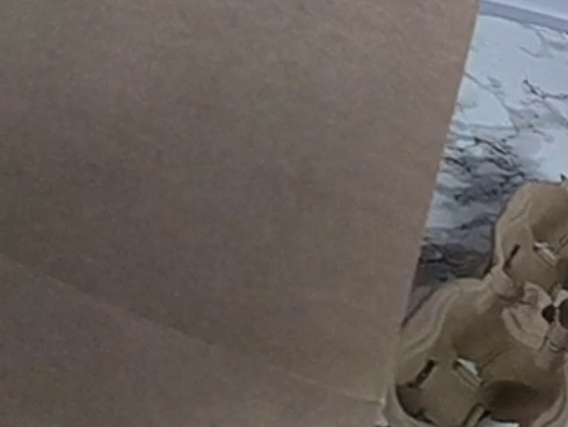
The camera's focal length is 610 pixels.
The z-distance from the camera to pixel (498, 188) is 0.408 m.
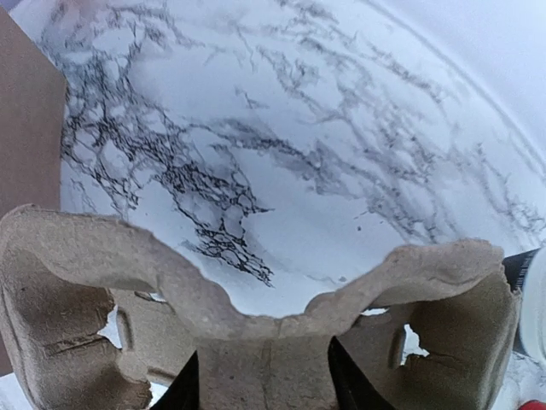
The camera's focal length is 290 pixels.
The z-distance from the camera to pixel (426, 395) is 0.097 m.
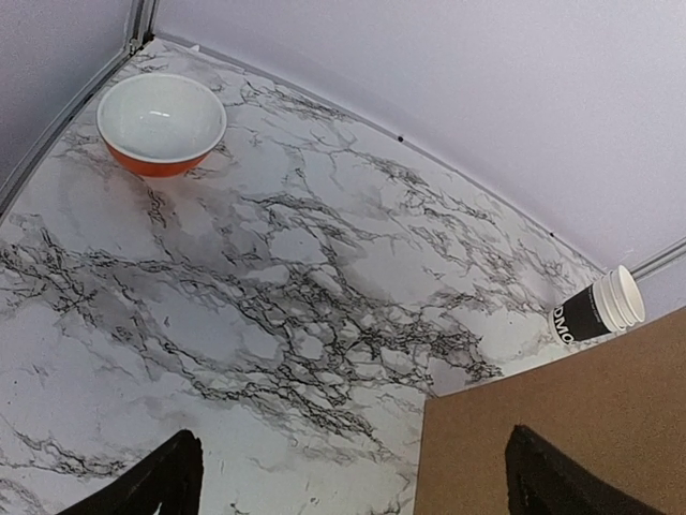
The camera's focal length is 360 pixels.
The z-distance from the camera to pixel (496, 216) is 0.571 m.
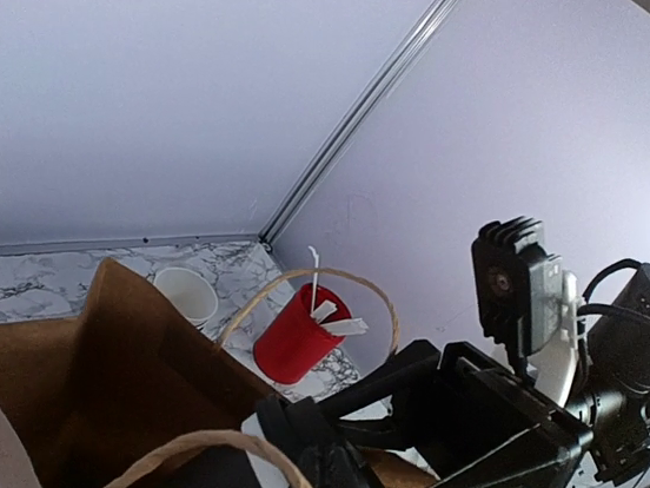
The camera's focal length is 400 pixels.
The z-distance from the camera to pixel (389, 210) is 0.835 m.
